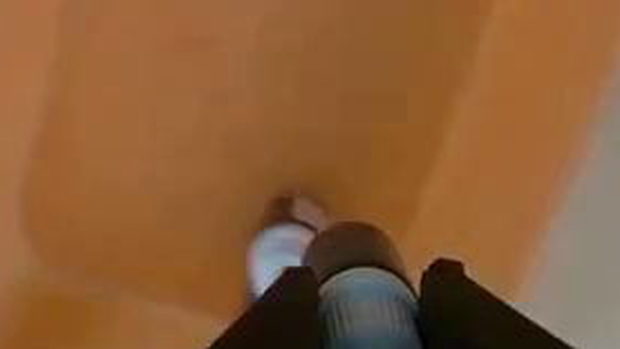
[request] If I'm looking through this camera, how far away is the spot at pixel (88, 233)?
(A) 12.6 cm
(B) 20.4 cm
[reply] B
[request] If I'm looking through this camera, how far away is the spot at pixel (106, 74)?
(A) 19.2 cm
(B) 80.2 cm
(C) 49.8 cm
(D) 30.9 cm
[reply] A
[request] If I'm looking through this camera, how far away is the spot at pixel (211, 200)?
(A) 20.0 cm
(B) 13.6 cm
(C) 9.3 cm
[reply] A
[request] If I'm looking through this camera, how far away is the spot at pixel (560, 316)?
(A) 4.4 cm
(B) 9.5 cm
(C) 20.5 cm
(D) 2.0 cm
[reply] C
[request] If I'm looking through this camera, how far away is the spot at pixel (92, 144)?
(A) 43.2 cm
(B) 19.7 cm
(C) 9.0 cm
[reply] B
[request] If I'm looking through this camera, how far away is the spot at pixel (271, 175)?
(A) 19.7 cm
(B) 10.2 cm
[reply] A
